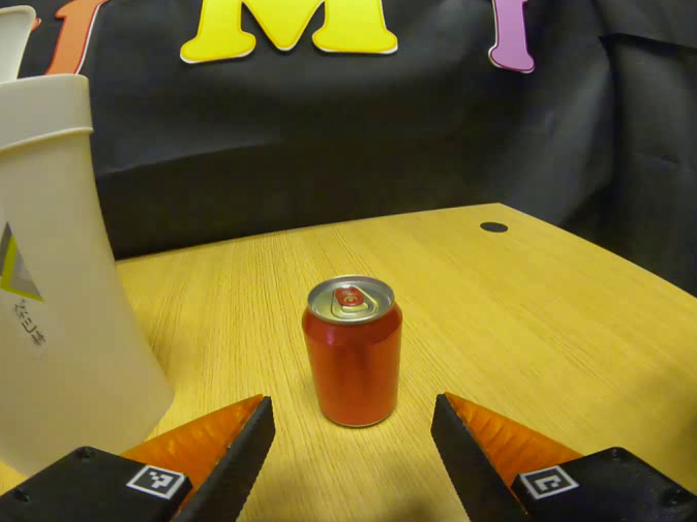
I'd like to know the width of the pop can. Reply in plain English.
=> I'd put it at 0.053 m.
Give the depth of the pop can relative to the camera. Reply in plain English.
=> I'd estimate 0.172 m.
